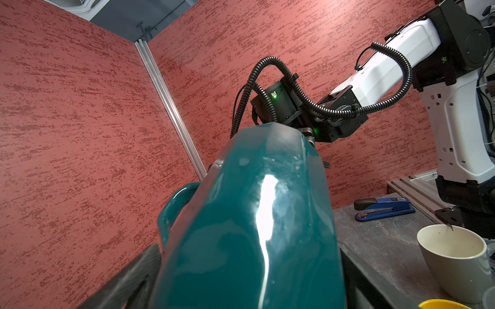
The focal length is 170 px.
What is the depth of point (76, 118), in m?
0.44
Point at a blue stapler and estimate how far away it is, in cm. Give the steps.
Location: (375, 208)
Edges: (383, 198), (385, 217)
Size in the image = √((385 - 383)² + (217 - 198)²) = 19 px
Real size ≈ 5.7 cm
Distance from the camera = focal length · real size / size in the image = 170 · 5.7 / 19 = 51.0 cm
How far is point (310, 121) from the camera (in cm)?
27.6
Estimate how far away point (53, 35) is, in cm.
45.3
